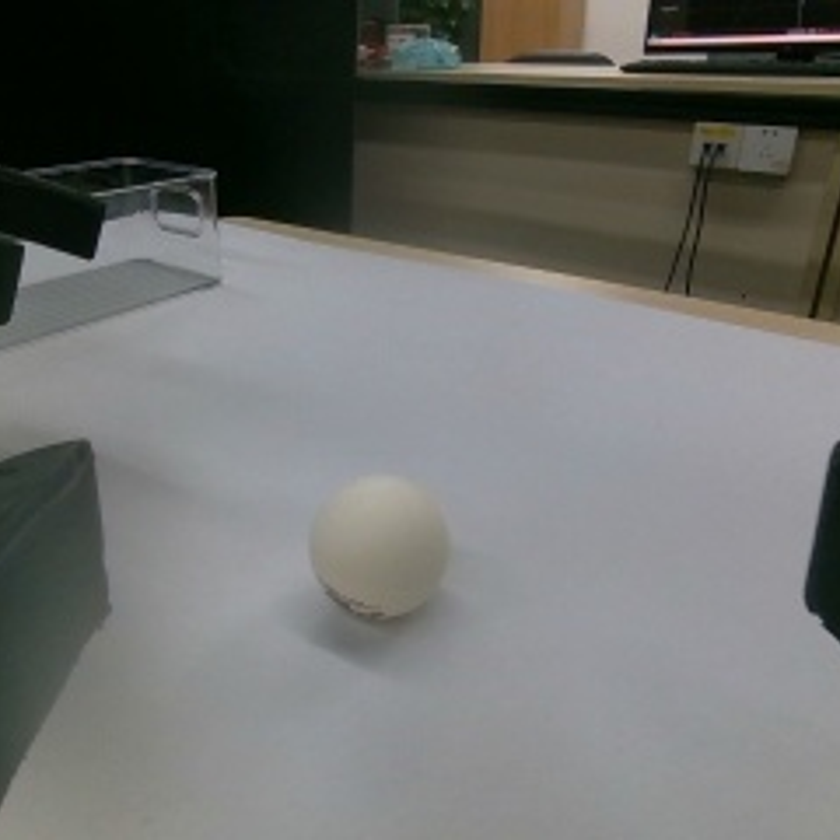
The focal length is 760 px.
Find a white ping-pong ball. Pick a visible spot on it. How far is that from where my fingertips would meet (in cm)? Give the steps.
Where the fingertips would meet: at (444, 464), depth ≈ 11.2 cm
White ping-pong ball: at (383, 544), depth ≈ 20.0 cm
Ahead = object depth − fingertip depth = 20.0 − 11.2 = 8.8 cm
Right of the fingertips ≈ -0.9 cm
Down from the fingertips ≈ 2.6 cm
Total distance = √(ahead² + right² + down²) = √(8.8² + (-0.9)² + 2.6²) = 9.2 cm
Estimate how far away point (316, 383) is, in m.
0.367
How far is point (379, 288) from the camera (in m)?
0.492
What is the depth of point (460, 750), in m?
0.180
